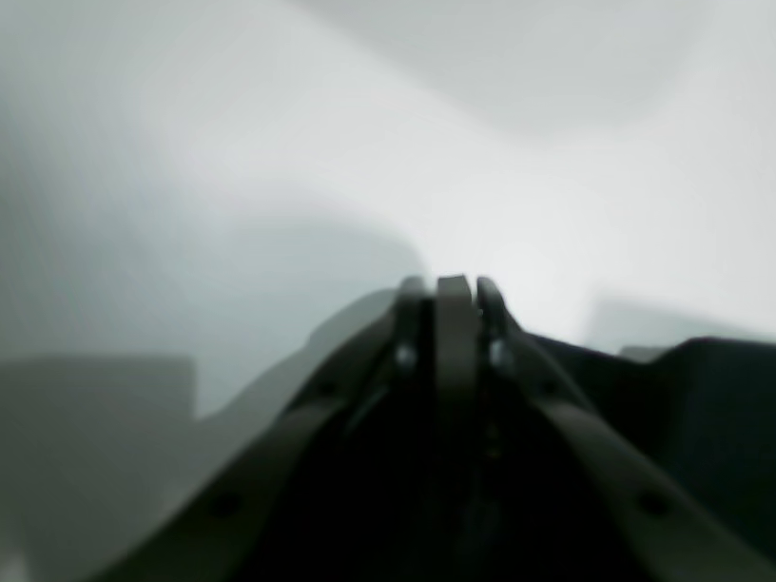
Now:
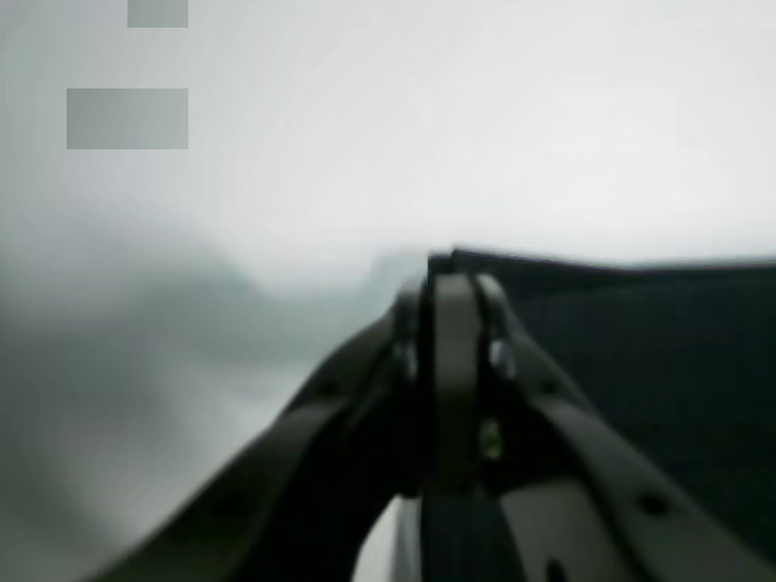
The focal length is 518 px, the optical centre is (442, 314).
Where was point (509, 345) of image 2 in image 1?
on the gripper
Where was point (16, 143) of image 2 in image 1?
out of view
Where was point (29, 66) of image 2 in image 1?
out of view
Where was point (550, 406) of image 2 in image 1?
on the gripper
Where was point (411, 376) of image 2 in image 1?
on the gripper
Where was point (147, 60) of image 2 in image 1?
out of view
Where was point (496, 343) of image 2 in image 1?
on the gripper
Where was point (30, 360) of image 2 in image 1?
out of view
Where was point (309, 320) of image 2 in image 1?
out of view
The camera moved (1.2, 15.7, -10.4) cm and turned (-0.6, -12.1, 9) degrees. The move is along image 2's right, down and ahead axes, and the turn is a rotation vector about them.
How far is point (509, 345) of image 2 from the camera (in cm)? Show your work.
Match in image 1: it moves with the camera, so can't triangulate
Depth by eye ≈ 9.7 cm
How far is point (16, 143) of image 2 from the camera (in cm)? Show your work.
Match in image 1: out of view, so can't triangulate
Depth by eye ≈ 24.4 cm
